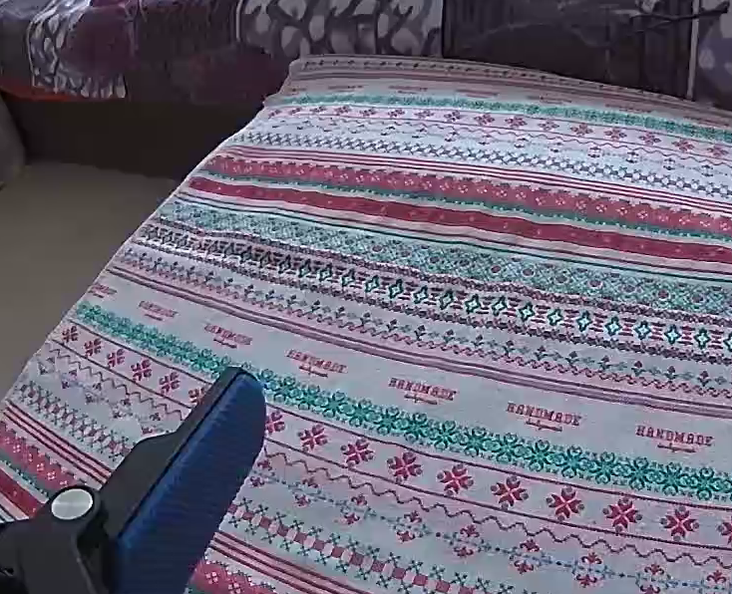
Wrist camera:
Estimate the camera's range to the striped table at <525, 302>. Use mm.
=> The camera is 371 mm from the striped table at <525, 302>.
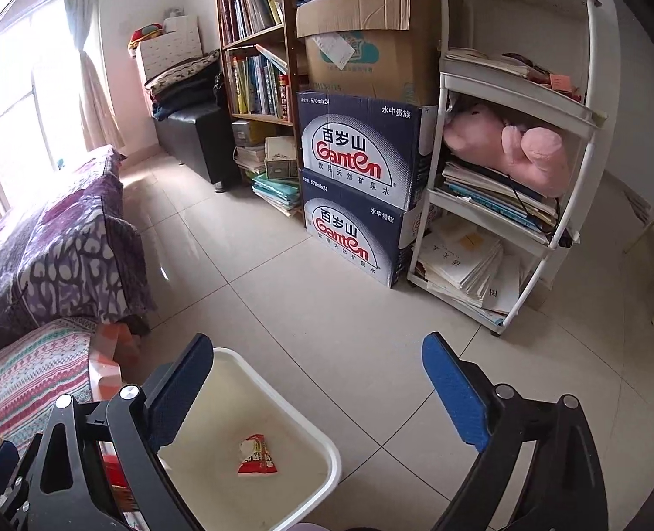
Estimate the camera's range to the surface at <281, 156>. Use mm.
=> The camera is 828 mm from the surface at <281, 156>.
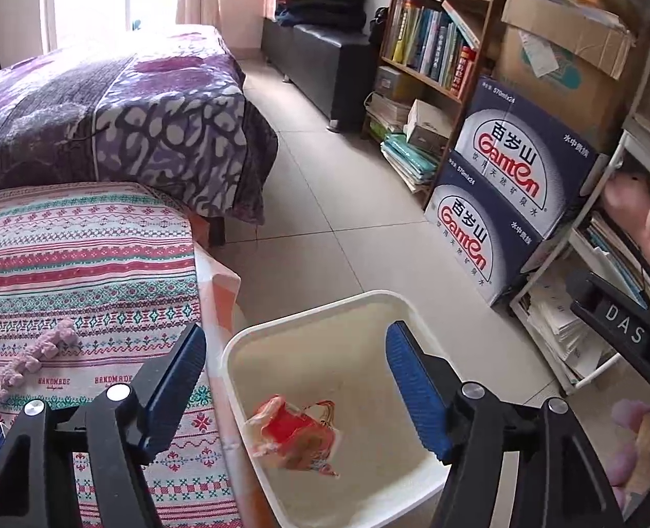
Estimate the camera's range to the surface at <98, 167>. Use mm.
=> The camera is 430 mm from the surface at <98, 167>.
